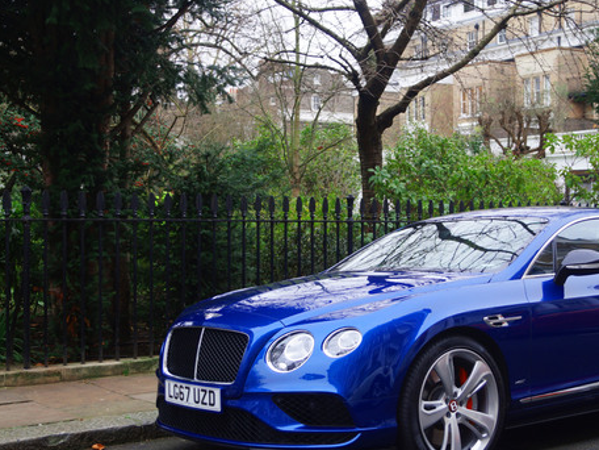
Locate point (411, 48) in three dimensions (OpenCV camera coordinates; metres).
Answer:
(2.31, -3.63, 17.32)

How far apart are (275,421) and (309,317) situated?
0.58m

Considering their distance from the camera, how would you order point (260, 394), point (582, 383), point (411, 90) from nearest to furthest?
point (260, 394) → point (582, 383) → point (411, 90)

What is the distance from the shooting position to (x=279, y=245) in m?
11.0

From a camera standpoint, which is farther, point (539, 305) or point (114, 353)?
point (114, 353)

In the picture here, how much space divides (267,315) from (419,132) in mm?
10597

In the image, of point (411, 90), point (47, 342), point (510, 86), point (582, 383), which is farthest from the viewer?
point (510, 86)

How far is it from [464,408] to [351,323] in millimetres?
859

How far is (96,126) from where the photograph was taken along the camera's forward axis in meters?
8.45

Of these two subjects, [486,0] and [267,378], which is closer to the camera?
[267,378]

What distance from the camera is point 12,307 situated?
932 cm

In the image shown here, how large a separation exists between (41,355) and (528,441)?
472cm

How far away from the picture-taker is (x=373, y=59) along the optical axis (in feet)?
47.0

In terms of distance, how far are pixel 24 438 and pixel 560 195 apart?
999 cm

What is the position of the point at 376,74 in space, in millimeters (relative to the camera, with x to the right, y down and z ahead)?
(1171, -2290, 12868)

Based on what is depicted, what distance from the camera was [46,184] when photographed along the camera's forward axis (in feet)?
28.1

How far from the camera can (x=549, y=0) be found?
13.2 metres

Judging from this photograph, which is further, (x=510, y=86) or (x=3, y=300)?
(x=510, y=86)

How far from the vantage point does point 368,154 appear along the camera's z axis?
14.4 metres

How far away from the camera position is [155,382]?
742 cm

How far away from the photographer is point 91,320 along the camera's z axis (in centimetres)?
809

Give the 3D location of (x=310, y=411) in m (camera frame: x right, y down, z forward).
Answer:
(0.06, 0.97, 4.42)

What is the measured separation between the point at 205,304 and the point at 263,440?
123 cm
